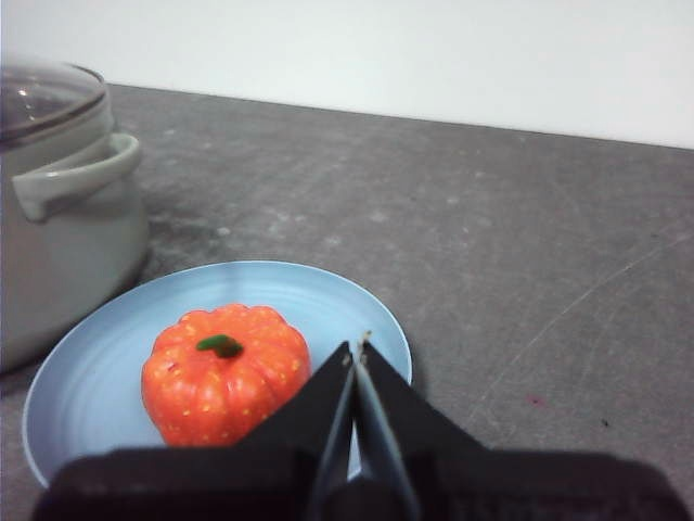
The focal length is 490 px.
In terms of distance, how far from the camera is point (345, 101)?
0.79 metres

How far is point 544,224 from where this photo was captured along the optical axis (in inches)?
18.33

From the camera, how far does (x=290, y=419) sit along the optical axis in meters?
0.09

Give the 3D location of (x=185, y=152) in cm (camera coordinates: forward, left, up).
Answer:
(61.3, 21.2, 13.3)

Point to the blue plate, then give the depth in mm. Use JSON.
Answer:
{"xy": [99, 347], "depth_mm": 295}

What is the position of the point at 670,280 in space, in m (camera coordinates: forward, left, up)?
(0.389, -0.249, -0.017)

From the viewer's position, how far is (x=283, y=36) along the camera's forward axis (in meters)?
0.77

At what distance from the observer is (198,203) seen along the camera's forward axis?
1.614 ft

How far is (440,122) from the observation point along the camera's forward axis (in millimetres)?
745

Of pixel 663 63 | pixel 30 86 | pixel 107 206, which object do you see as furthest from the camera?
pixel 663 63

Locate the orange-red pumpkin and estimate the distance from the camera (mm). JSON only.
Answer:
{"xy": [225, 372], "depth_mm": 222}

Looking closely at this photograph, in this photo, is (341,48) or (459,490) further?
(341,48)

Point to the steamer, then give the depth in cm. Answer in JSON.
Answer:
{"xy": [54, 228], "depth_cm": 26.4}

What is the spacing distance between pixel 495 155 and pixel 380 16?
0.27 meters

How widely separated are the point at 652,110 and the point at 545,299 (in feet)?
1.45

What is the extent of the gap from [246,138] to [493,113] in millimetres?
359

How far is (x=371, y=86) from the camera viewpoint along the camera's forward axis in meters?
0.76

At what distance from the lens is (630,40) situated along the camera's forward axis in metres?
0.62

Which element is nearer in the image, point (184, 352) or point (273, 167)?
point (184, 352)
